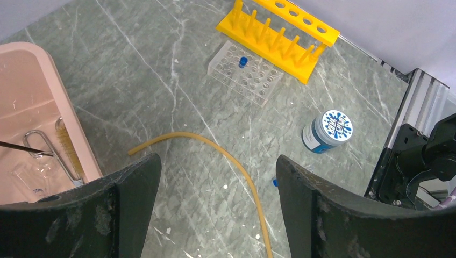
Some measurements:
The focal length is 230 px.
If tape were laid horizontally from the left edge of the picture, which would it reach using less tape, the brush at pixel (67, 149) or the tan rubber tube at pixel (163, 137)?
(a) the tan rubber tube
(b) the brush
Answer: b
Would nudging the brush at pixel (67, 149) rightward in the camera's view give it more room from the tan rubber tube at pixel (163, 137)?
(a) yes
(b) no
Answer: b
